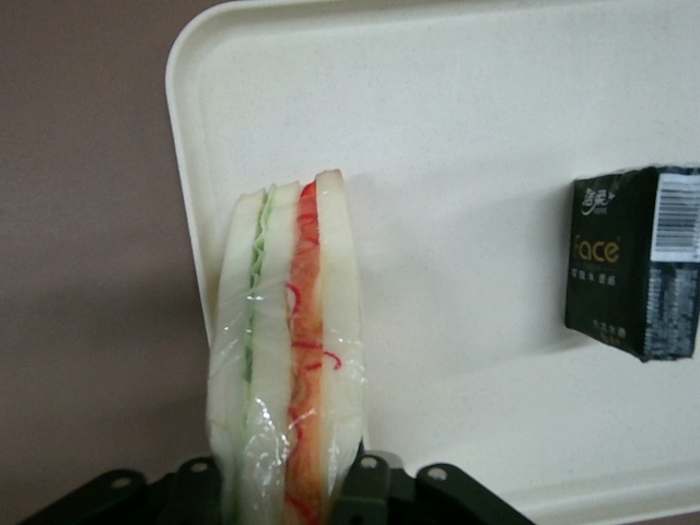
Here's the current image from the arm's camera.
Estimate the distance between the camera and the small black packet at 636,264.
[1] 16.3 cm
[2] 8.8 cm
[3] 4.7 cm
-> 1
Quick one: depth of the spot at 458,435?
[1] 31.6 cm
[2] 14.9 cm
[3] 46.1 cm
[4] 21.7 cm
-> 4
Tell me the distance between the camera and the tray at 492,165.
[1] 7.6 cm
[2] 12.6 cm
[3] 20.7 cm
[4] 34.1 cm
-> 3
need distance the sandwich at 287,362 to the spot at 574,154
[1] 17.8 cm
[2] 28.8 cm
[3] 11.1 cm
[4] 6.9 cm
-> 1
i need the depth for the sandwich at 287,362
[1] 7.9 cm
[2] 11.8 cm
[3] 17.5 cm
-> 2
